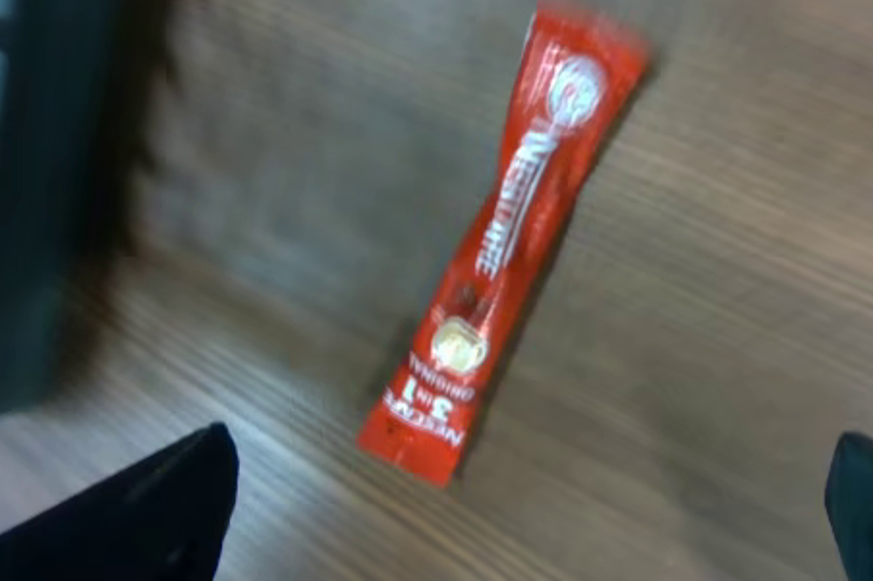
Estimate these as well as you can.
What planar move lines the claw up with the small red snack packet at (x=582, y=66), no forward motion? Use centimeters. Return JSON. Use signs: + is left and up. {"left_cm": -1.3, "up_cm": 4.1}
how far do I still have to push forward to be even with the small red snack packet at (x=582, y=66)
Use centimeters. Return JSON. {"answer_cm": 10.3}
